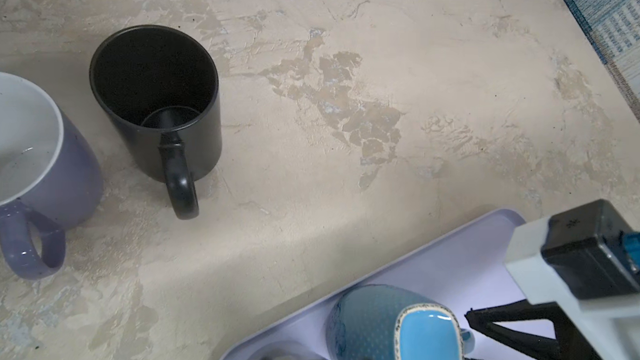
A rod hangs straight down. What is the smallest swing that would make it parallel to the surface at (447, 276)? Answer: 88°
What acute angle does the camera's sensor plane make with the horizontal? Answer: 26°
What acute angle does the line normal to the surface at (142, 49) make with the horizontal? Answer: 5°
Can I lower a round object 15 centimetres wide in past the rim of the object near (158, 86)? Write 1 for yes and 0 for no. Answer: 0
